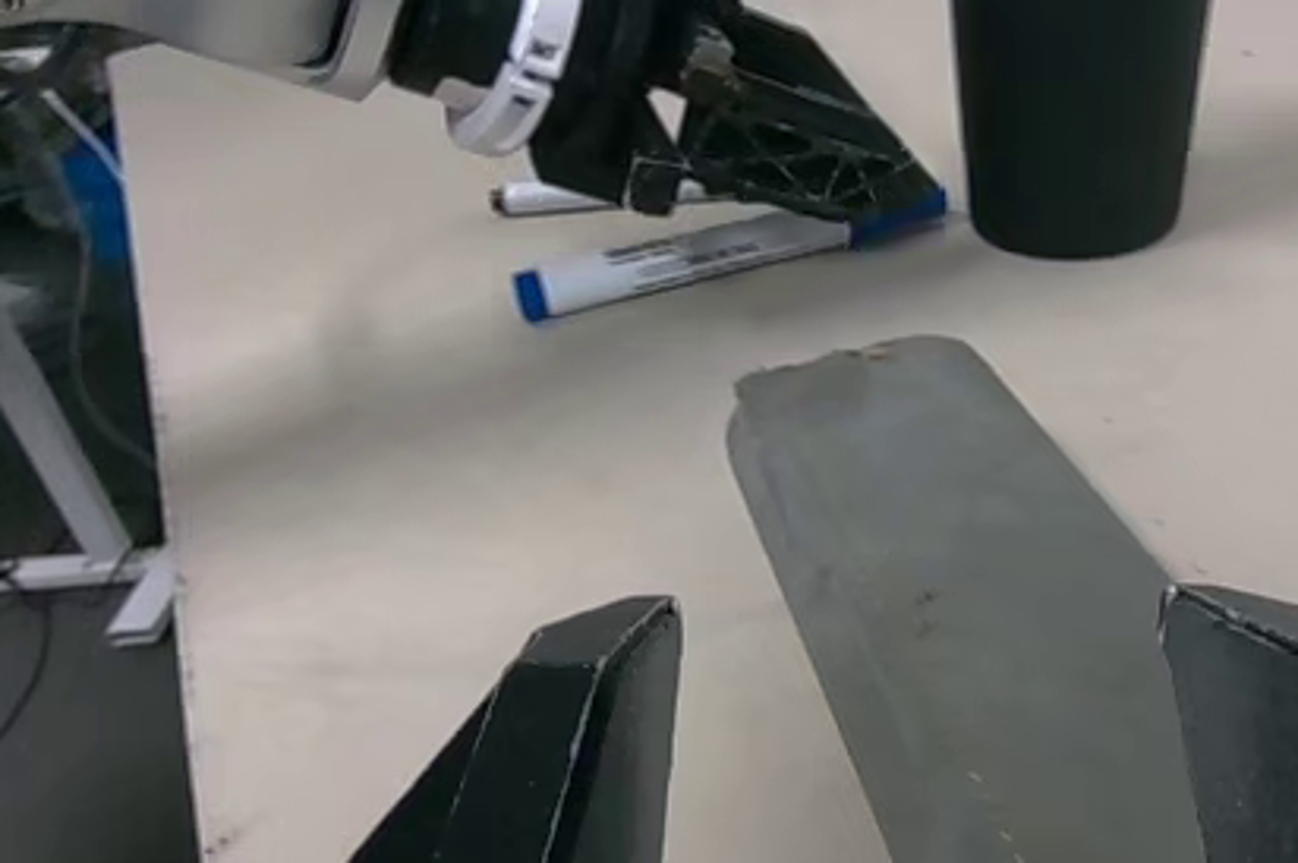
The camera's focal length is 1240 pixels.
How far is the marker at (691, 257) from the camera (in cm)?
34.8
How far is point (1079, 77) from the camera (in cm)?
30.2
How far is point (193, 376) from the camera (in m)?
0.348
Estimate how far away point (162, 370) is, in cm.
35.2
